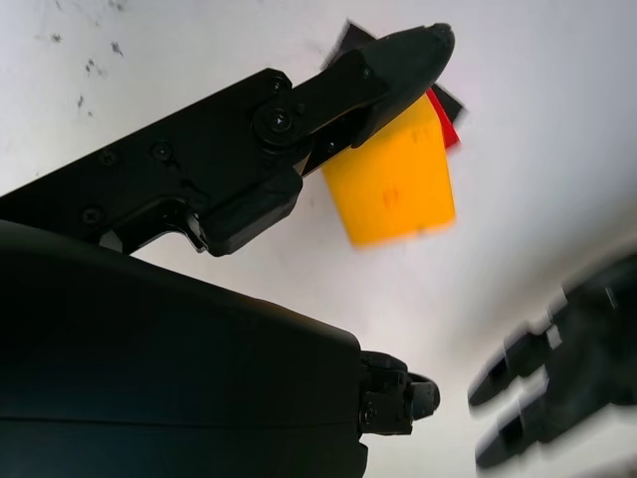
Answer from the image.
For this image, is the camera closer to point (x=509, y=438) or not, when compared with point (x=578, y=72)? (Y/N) N
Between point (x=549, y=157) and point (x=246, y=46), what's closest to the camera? Point (x=246, y=46)
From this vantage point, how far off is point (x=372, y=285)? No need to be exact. 14 inches
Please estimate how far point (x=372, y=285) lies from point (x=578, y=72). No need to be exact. 8 inches
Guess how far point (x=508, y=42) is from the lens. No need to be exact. 8 inches
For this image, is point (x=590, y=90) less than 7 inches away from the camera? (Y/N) N
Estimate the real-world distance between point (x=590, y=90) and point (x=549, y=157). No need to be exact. 2 inches
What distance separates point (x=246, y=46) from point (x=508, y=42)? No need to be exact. 6 inches
